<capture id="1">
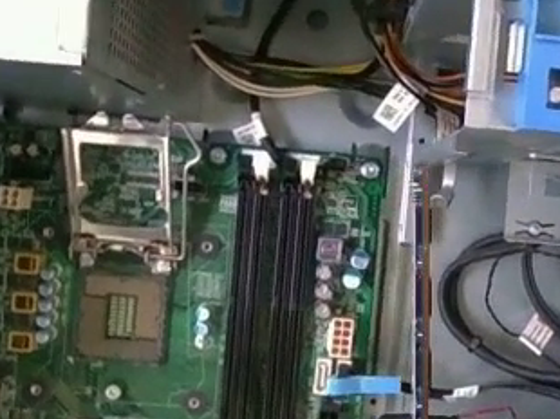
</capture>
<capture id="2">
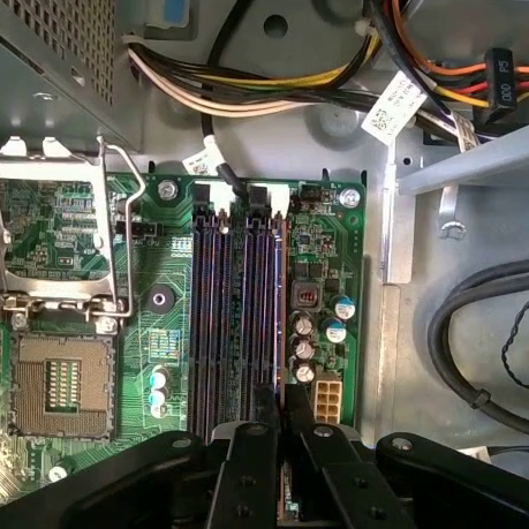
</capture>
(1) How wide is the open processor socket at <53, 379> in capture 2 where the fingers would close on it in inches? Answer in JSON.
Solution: {"value_in": 1.6}
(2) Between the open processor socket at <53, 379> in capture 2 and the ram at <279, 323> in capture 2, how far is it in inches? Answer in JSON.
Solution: {"value_in": 3.7}
